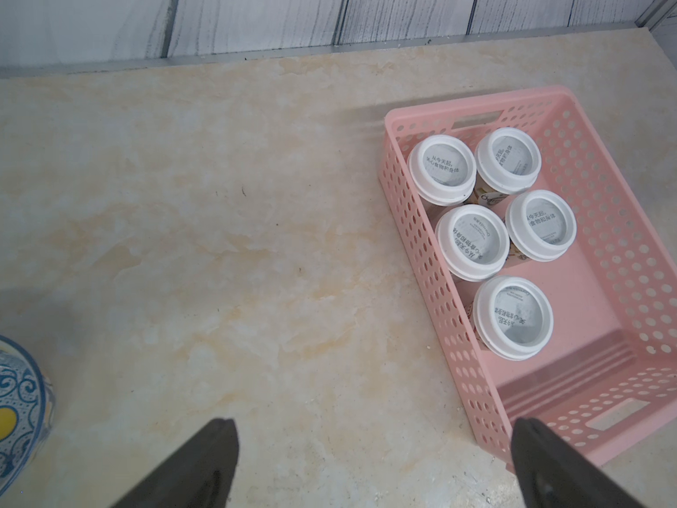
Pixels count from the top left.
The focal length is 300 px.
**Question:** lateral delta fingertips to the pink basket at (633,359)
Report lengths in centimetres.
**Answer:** 31.6 centimetres to the right

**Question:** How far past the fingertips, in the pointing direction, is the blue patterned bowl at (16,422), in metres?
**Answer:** About 0.088 metres

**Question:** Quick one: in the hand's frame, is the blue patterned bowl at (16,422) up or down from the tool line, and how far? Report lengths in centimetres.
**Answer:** 12.3 centimetres down

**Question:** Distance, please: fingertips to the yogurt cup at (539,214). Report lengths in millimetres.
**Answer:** About 283 millimetres

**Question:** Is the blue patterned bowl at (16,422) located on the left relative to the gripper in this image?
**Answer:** Yep

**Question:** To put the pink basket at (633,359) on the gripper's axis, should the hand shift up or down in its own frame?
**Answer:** Down

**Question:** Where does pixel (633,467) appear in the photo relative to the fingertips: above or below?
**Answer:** Below

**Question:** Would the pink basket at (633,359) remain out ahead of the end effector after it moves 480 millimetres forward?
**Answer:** Nope

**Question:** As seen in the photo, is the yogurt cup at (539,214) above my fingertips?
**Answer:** Yep

